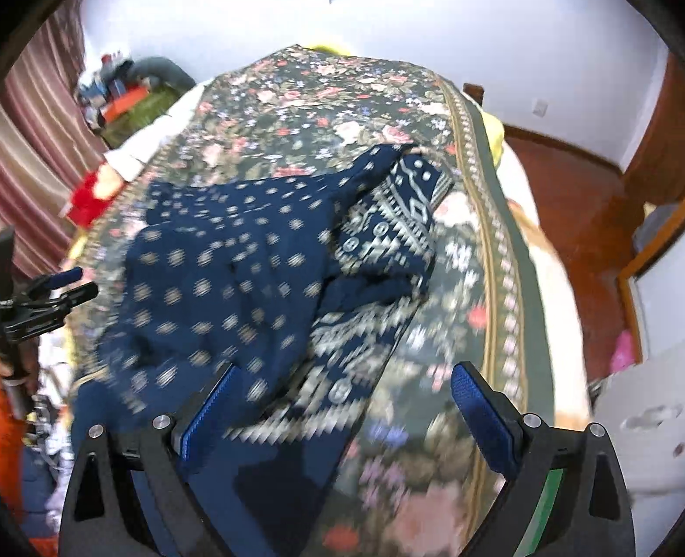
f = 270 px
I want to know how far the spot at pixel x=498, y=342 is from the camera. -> 18.5 cm.
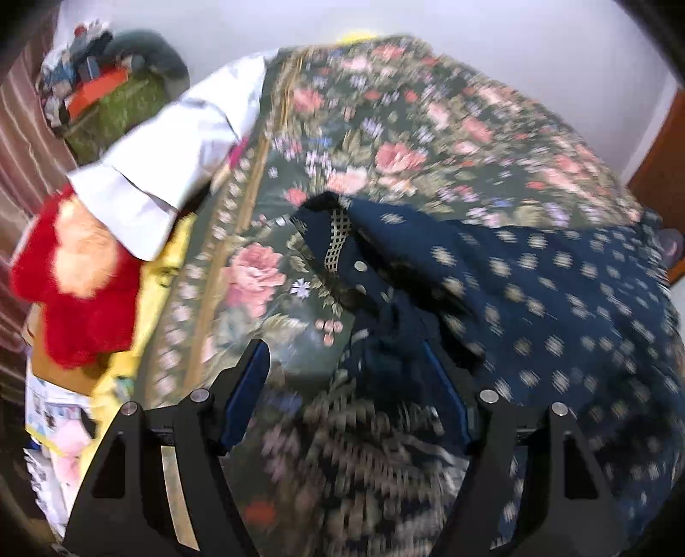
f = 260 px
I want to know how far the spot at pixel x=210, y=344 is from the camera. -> 15.6 cm.
